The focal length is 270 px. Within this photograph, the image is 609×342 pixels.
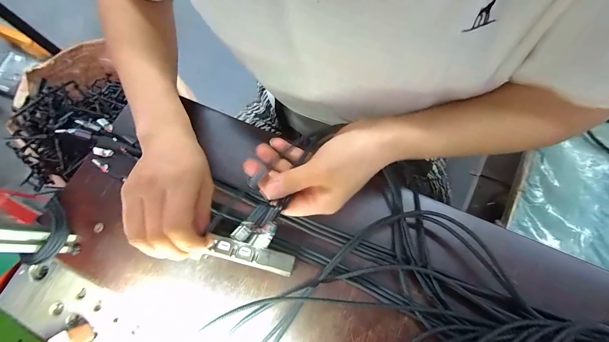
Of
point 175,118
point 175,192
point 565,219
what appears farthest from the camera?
point 565,219

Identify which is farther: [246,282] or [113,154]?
[113,154]

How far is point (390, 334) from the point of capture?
24.8cm

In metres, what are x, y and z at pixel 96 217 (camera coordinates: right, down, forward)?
(-0.235, 0.053, 0.300)

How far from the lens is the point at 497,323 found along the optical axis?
0.233 metres

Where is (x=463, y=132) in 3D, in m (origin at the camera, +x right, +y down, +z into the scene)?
(0.138, -0.033, 0.230)

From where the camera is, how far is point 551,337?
20.6cm

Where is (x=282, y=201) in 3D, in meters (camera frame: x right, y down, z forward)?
(-0.020, 0.028, 0.236)

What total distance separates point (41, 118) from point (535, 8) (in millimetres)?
625

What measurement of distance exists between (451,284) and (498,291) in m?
0.044

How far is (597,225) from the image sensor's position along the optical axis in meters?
0.294

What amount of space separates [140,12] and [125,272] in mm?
273

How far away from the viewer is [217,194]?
260mm

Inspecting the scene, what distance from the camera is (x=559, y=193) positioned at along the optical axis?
1.005 ft

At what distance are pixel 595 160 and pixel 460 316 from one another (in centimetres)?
26.0

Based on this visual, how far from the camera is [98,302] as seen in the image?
0.276 meters

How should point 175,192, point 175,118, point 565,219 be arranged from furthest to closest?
point 565,219, point 175,118, point 175,192

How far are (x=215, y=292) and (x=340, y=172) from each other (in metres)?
0.178

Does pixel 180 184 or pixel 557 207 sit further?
pixel 557 207

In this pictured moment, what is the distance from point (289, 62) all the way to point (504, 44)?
16.6 centimetres

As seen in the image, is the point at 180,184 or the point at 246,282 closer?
the point at 180,184

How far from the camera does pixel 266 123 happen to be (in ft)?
1.679

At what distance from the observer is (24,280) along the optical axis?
286 millimetres
